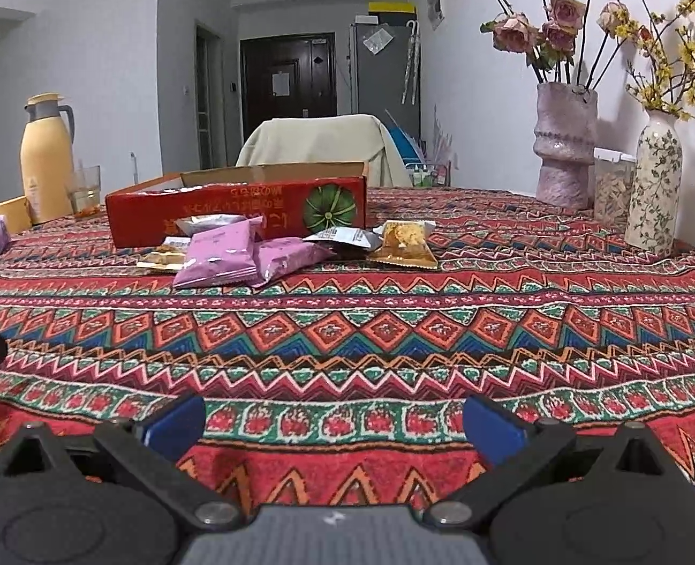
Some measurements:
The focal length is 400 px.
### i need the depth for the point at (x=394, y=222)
0.36 m

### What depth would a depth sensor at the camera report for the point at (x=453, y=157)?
1.96 m

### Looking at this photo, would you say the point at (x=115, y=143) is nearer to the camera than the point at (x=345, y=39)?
yes

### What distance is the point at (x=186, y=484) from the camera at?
0.06 m

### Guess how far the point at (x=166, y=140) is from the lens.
2.65 m

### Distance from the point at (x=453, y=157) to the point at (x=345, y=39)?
3.14 m

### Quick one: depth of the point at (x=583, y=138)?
0.58 m

